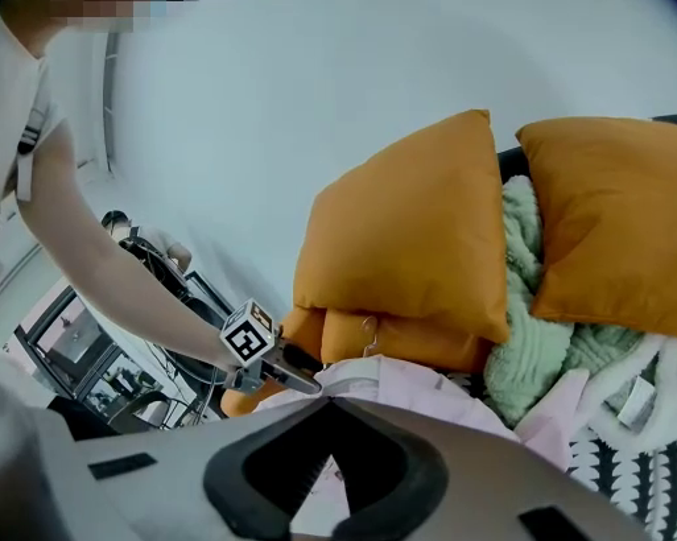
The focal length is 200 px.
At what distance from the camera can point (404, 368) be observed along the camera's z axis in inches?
11.43

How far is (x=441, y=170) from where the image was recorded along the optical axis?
26.7cm

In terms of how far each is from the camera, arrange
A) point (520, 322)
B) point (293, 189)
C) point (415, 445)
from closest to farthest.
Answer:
point (415, 445) → point (520, 322) → point (293, 189)

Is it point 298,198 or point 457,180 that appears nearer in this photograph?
point 457,180

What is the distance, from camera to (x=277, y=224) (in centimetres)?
91.9

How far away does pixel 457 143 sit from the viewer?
0.264 m

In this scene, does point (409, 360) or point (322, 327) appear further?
point (322, 327)

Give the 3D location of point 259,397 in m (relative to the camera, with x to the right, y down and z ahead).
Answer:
(-0.197, 0.312, 0.413)

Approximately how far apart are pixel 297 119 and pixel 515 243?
2.287 feet

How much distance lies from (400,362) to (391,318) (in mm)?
84

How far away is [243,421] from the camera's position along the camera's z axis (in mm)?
68

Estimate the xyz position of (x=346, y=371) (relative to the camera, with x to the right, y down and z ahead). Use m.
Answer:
(0.015, 0.179, 0.326)

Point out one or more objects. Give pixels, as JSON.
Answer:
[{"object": "green knitted blanket", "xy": [527, 359]}]

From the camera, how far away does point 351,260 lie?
1.214ft

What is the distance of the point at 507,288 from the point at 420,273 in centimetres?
12.2

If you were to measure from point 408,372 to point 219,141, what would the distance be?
3.690ft

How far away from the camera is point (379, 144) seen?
1.724 feet

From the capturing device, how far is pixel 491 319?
0.617ft
